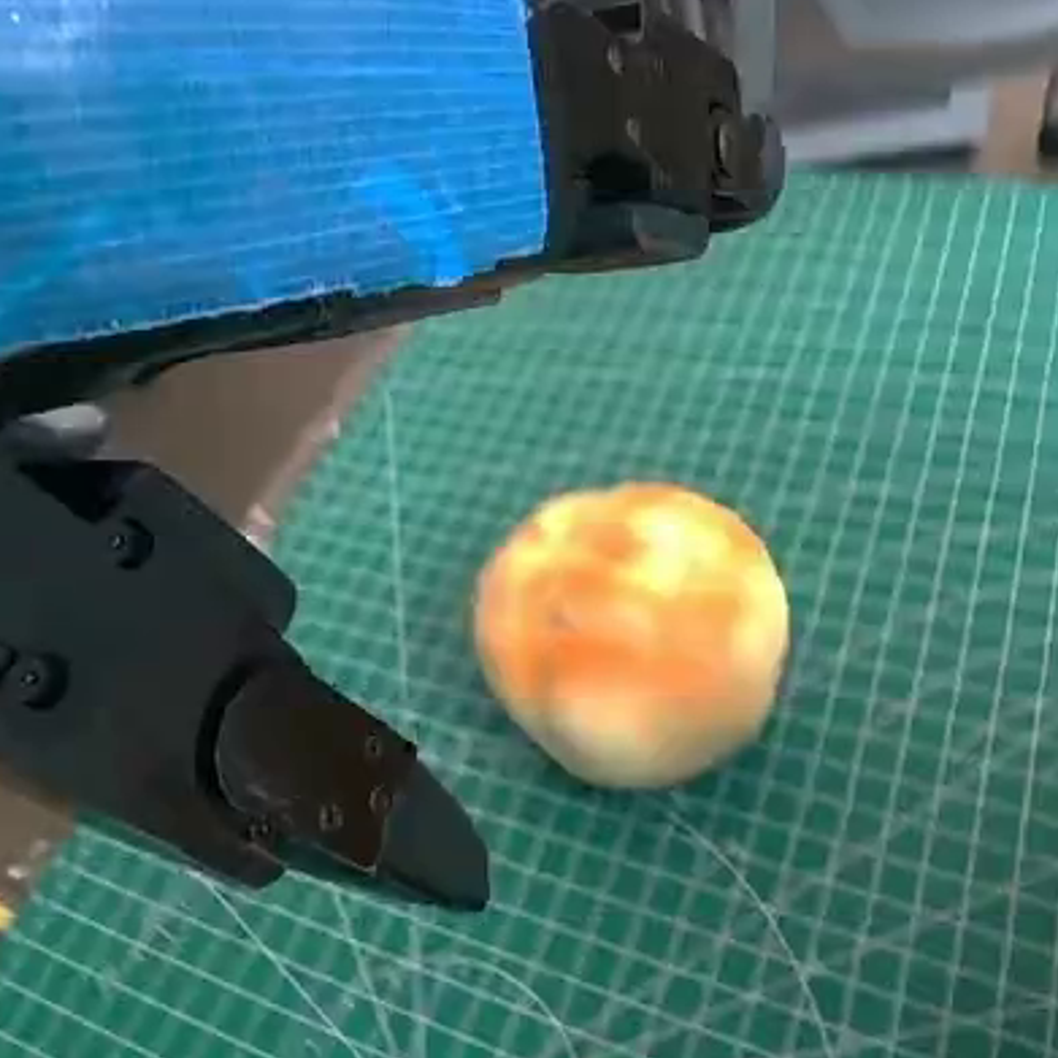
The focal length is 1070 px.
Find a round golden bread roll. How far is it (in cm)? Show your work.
Pixel: (631, 604)
Opposite edges: (477, 635), (786, 635)
Size in the image = 786 - 477 = 309 px
True size: about 7.5 cm
Distance = focal length * true size / size in the image = 1070 * 7.5 / 309 = 26.0 cm
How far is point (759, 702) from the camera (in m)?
0.250
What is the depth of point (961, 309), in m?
0.352
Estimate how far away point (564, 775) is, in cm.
27.1
